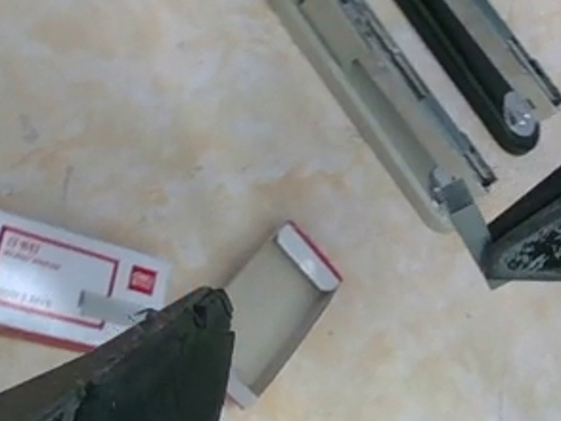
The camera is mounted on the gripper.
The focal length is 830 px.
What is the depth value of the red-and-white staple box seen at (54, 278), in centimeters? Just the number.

31.1

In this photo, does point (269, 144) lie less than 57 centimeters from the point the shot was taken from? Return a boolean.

true

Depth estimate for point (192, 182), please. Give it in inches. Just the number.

14.3

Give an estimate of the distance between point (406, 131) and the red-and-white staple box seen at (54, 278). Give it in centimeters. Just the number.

19.3

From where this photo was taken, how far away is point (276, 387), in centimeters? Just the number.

36.2

